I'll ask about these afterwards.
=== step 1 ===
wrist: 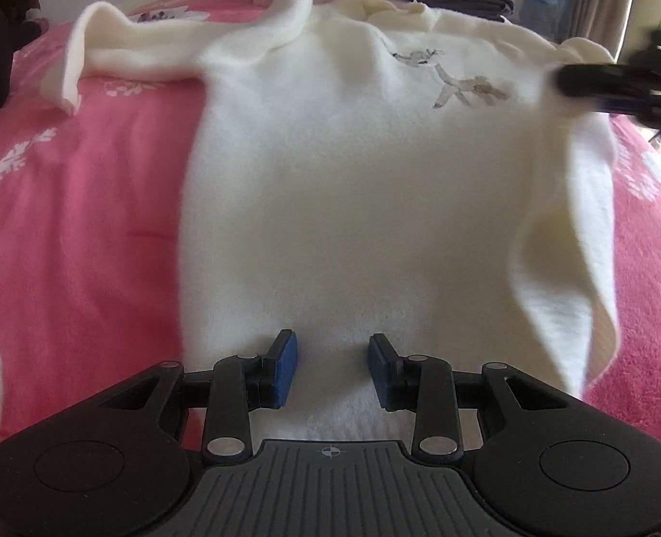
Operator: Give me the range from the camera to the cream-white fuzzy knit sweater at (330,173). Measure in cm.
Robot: 23.1
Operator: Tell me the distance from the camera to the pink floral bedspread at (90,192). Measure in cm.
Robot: 21.5
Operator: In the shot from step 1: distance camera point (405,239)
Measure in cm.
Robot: 20.0
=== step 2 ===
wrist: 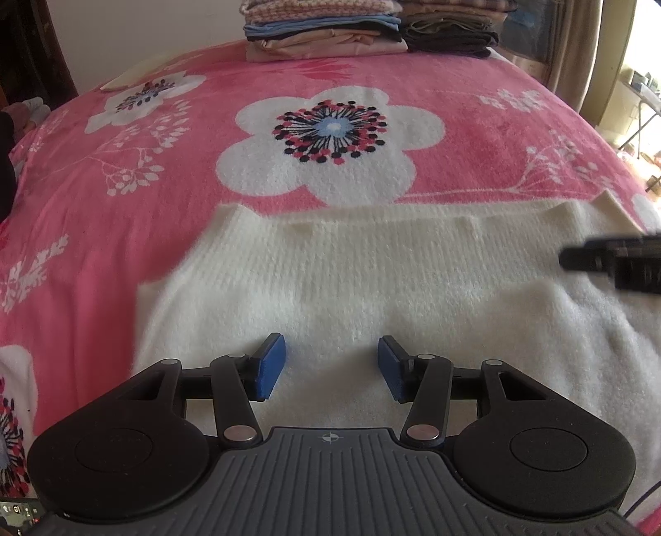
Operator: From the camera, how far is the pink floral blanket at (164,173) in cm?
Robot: 28.0
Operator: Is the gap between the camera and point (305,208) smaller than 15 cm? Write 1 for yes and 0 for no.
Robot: 0
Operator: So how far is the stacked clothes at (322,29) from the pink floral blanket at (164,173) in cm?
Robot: 38.6
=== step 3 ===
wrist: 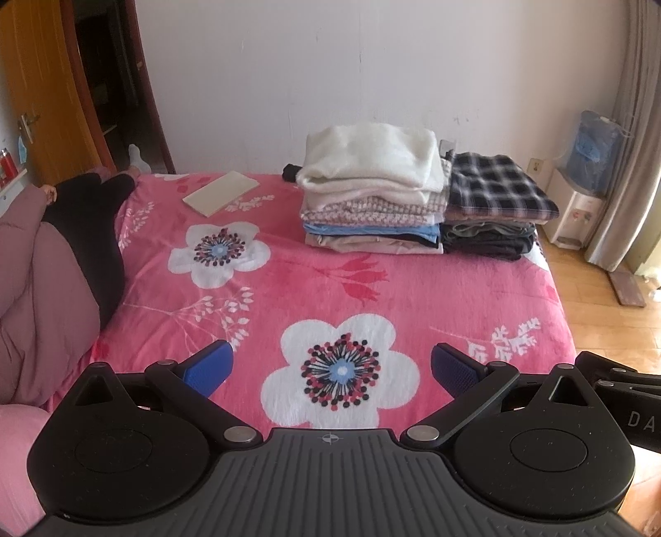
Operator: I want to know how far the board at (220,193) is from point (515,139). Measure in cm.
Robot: 141.2
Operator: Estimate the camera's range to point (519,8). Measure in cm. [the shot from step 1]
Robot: 121.6
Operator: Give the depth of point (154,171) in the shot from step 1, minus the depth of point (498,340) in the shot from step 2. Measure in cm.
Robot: 7.6
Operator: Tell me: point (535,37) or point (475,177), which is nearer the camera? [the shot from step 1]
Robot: point (475,177)
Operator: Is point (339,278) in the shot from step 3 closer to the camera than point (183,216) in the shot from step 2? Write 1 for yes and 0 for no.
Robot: 0
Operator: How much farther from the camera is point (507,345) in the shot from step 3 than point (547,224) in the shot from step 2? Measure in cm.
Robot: 29.2
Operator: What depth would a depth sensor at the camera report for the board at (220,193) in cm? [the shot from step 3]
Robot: 84.1
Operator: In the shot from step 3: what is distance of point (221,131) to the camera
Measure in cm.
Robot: 154.1
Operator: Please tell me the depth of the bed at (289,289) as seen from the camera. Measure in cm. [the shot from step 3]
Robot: 60.9
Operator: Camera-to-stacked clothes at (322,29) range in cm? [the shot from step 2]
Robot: 42.0
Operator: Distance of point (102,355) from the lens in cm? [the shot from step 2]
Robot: 17.3
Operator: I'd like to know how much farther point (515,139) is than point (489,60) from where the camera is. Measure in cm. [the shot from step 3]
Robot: 25.4
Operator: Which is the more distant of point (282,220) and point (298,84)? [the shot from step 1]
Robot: point (298,84)
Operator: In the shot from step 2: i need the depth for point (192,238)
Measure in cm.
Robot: 22.9
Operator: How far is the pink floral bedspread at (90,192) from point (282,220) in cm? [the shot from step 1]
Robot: 14.7
